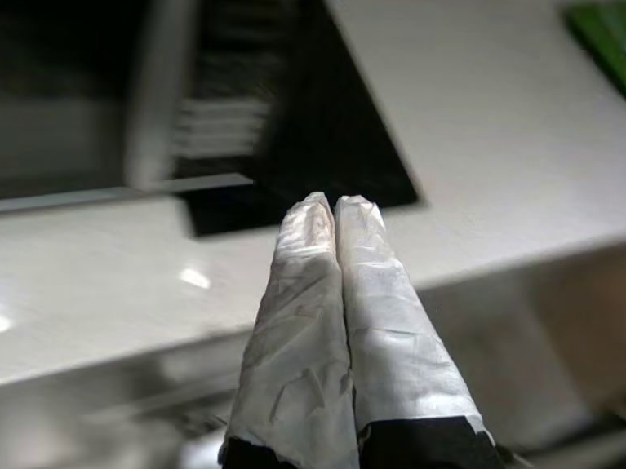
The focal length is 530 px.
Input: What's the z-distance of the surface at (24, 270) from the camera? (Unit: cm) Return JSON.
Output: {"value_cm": 46.1}
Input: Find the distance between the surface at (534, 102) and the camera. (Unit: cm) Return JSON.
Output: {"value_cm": 86.9}
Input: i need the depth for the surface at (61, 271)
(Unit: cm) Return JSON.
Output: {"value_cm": 47.4}
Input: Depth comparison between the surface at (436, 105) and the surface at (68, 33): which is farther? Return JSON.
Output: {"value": "surface at (436, 105)"}
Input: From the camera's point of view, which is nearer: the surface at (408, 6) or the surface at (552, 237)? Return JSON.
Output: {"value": "surface at (552, 237)"}
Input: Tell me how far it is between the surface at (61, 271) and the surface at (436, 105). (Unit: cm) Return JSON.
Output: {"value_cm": 55.9}
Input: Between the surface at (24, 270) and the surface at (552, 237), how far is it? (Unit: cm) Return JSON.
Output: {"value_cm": 64.7}
